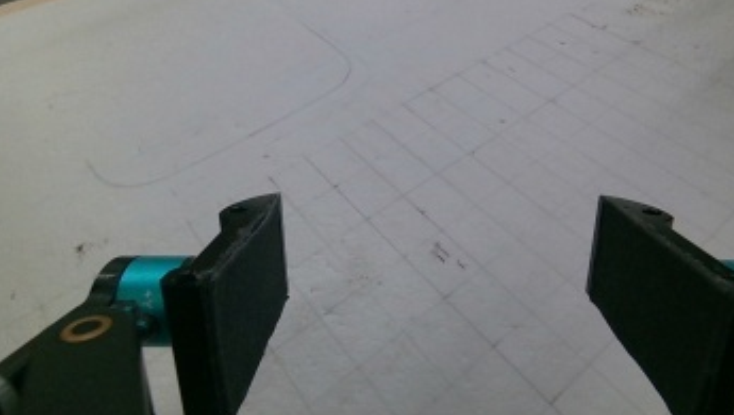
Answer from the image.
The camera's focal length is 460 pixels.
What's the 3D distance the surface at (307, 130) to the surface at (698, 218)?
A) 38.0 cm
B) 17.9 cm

B

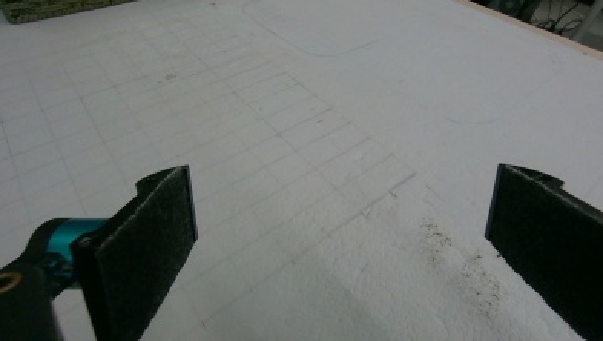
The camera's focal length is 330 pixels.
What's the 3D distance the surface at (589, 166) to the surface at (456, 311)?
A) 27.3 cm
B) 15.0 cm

B

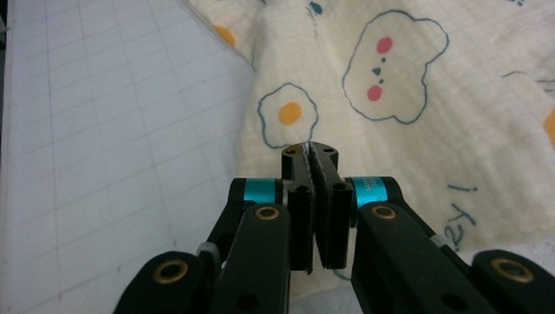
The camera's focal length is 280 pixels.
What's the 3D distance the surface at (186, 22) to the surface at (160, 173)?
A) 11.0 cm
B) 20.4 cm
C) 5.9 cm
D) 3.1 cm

A

